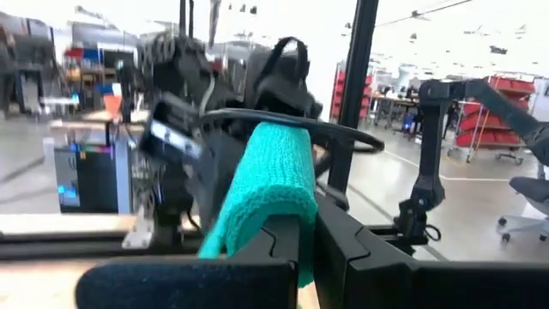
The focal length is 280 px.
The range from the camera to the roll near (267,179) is 0.1 m.
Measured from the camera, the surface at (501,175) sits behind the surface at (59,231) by 3.7 m.
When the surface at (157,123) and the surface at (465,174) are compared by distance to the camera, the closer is the surface at (157,123).
